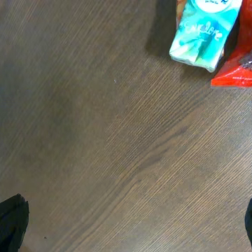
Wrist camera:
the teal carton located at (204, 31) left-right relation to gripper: Right.
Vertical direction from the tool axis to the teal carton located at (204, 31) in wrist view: Up.
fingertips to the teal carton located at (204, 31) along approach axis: 0.18 meters.
